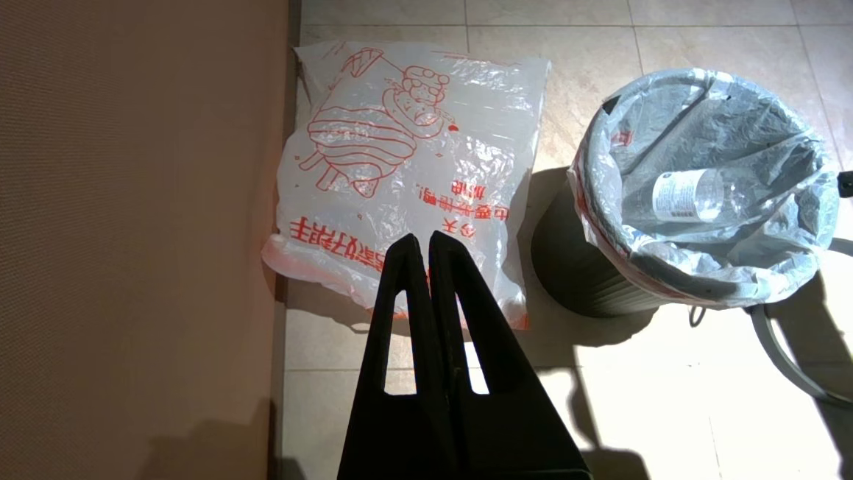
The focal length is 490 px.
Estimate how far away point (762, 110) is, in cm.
53.5
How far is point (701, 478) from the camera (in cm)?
68.4
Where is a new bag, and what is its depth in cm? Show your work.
Pixel: (405, 161)
Endpoints: (281, 163), (527, 193)
Apparent span = √((527 − 281)² + (193 − 163)²) = 248 px
True span ≈ 37.0 cm
Distance = focal length × true span ÷ apparent span = 490 × 37.0 ÷ 248 = 73.1 cm
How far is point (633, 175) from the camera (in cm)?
60.6
